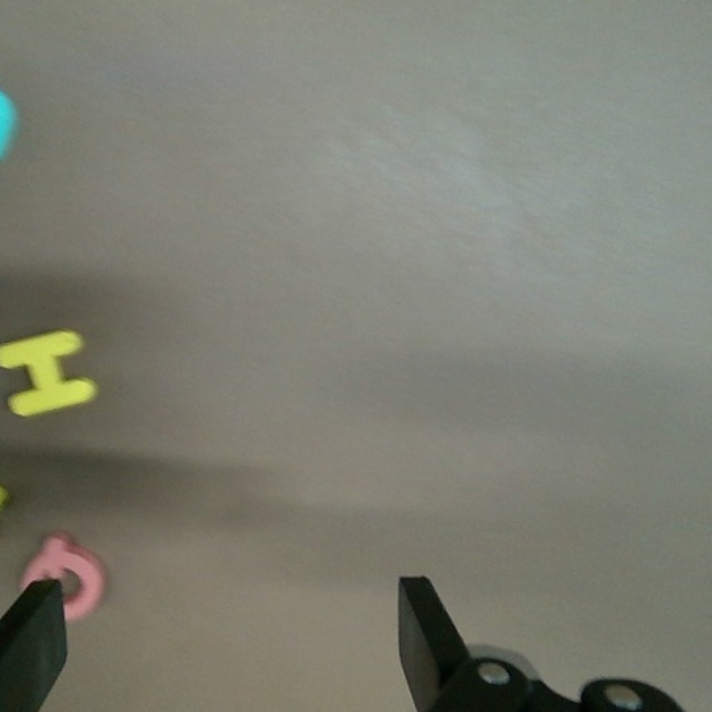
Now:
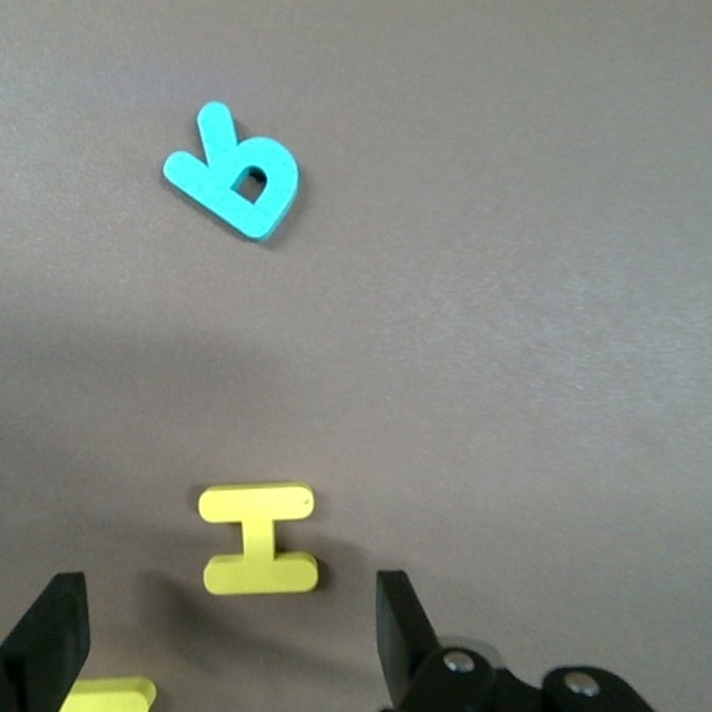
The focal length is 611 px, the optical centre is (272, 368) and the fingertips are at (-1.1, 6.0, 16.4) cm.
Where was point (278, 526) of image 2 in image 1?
[57, 359]
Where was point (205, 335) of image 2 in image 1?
out of view
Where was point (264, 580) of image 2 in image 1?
[57, 400]
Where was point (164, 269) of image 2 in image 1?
out of view
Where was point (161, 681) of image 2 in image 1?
[3, 482]
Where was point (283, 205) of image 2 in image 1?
[5, 131]
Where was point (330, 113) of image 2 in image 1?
[25, 51]
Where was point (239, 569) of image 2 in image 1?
[36, 396]
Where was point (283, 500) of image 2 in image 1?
[57, 343]
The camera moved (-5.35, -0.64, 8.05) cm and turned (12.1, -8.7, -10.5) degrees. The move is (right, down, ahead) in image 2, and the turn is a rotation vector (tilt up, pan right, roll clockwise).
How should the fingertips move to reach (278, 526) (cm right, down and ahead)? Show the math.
Same point in image 1: (57, 359)
Lens distortion: small
Without the rotation = (57, 359) rotated by (-12.1, 8.7, 10.5) degrees = (148, 457)
Shift in x = 148 - 278 = -130 px
Pixels from centre = 148 - 272 = -124 px
Depth = (focal length * move right - pixels from centre * move ahead) / shift = (611 * (-5.35) - (-124) * 8.05) / (-130) = (-3268.85 - (-998.2)) / (-130) = -2270.65 / (-130) = 17.5 cm
Right of the camera = (x - centre x) * depth / focal length = (278 - 272) * 17.5 / 611 = 0.2 cm
Down from the camera = (y - centre y) * depth / focal length = (526 - 368) * 17.5 / 611 = 4.5 cm
Offset = (right, down, depth) - fingertips = (0.2, 4.5, 17.5) - (-1.1, 6.0, 16.4) = (1.3, -1.5, 1.1) cm
Between the fingers? maybe
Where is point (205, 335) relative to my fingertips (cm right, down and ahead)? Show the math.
Same point in image 1: out of view, so can't triangulate
Depth by eye: about 17.5 cm
Right of the camera = (x - centre x) * depth / focal length = (205 - 272) * 17.5 / 611 = -1.9 cm
Down from the camera = (y - centre y) * depth / focal length = (335 - 368) * 17.5 / 611 = -0.9 cm
Offset = (right, down, depth) - fingertips = (-1.9, -0.9, 17.5) - (-1.1, 6.0, 16.4) = (-0.8, -6.9, 1.1) cm
Between the fingers? no
